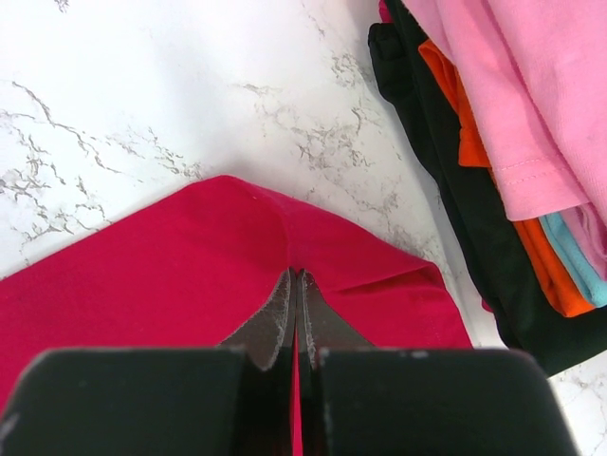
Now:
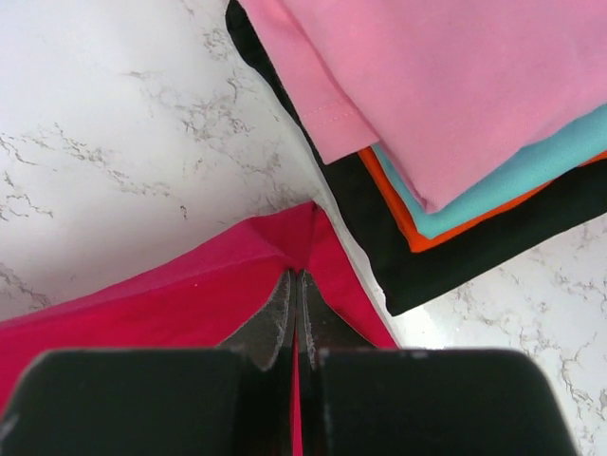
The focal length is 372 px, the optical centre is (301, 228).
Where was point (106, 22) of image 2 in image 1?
[226, 27]
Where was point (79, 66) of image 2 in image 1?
[187, 68]
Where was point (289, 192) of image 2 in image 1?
[403, 235]
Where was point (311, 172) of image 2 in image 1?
[427, 216]
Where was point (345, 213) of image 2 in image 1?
[487, 267]
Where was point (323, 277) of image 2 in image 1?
[433, 329]
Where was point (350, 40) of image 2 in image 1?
[582, 99]
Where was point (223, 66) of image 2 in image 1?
[349, 94]
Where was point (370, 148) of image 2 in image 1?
hidden
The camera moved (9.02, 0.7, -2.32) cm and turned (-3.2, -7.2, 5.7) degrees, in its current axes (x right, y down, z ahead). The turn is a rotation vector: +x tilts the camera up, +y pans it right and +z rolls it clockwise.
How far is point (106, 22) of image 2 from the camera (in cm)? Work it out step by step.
In image 1: (226, 27)
Lens distortion: small
Corrected for the turn = (226, 27) rotated by (3.2, 7.2, -5.7) degrees = (251, 10)
Shift in x = 251 - 106 = 145 px
Pixels from centre = 251 - 301 = -50 px
Depth = (focal length · move right - pixels from centre · move ahead) / shift = (372 · 9.02 - (-50) · (-2.32)) / 145 = (3355.44 - 116) / 145 = 3239.44 / 145 = 22.3 cm
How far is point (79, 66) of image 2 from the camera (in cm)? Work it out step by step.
In image 1: (187, 68)
Lens distortion: small
Corrected for the turn = (187, 68) rotated by (3.2, 7.2, -5.7) degrees = (218, 58)
Shift in x = 218 - 79 = 139 px
Pixels from centre = 218 - 301 = -83 px
Depth = (focal length · move right - pixels from centre · move ahead) / shift = (372 · 9.02 - (-83) · (-2.32)) / 139 = (3355.44 - 192.56) / 139 = 3162.88 / 139 = 22.8 cm
